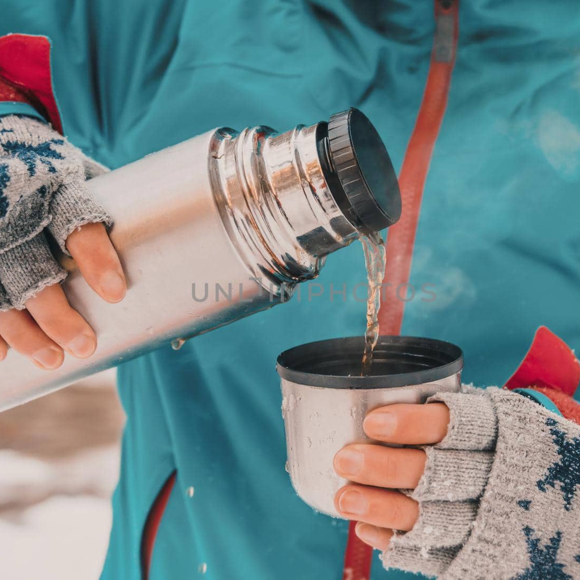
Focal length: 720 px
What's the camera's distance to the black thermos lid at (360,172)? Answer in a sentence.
The depth of the black thermos lid at (360,172) is 0.307 metres.
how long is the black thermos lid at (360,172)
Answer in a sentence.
End to end, the black thermos lid at (360,172) spans about 0.054 metres.
